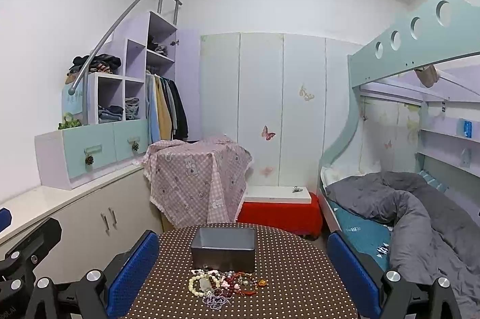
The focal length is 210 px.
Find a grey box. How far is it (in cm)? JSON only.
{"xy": [223, 249], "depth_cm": 42.5}
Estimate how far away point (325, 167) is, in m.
1.799
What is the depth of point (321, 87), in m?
1.658
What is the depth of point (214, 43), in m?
1.673
